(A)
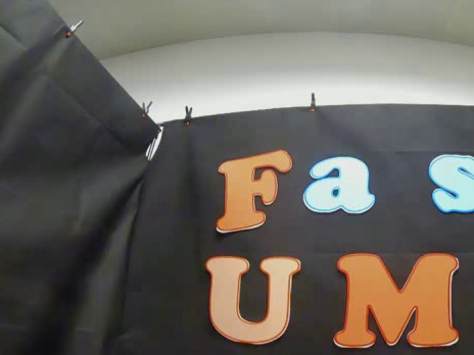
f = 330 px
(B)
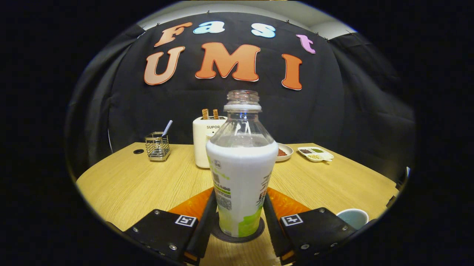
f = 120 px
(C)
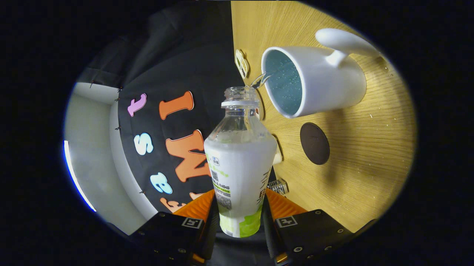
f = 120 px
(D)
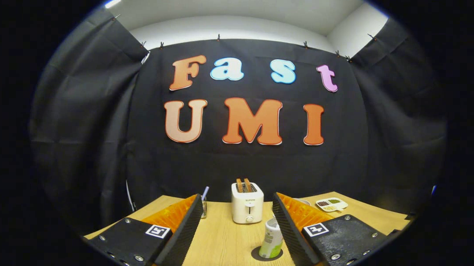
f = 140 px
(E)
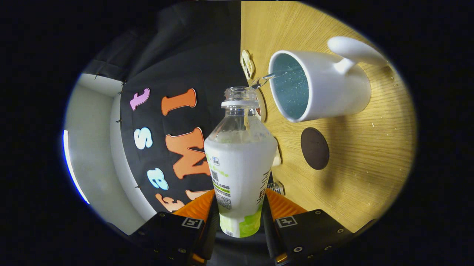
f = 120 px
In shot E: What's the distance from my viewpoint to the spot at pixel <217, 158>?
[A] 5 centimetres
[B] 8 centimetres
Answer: B
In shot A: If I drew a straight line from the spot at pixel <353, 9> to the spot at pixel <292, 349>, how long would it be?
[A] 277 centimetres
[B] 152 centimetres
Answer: A
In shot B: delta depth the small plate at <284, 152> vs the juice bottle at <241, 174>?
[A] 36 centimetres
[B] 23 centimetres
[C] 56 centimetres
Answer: A
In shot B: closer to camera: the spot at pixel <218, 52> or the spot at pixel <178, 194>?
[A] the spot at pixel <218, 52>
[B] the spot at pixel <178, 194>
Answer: B
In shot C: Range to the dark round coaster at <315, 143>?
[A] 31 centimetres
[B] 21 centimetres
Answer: B
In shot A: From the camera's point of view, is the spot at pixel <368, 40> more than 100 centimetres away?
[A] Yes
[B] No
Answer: A
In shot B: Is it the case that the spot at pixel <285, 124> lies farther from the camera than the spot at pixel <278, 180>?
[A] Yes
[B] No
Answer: A
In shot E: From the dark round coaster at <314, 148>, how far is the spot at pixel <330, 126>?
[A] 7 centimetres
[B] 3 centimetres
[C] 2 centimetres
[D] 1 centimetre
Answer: A
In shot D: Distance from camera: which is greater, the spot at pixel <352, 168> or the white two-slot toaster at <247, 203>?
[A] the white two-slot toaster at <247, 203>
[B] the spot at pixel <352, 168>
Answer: B
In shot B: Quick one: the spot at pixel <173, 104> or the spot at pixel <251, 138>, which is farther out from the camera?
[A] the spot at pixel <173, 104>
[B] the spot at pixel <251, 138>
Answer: A
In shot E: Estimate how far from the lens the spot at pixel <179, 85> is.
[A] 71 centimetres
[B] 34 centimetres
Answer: A
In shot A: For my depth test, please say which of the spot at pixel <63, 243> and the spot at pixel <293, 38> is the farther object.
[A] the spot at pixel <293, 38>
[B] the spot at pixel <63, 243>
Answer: A
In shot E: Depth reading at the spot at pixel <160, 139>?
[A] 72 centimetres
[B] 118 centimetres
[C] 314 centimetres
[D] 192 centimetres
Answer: A
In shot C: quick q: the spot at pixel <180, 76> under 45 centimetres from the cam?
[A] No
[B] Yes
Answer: A
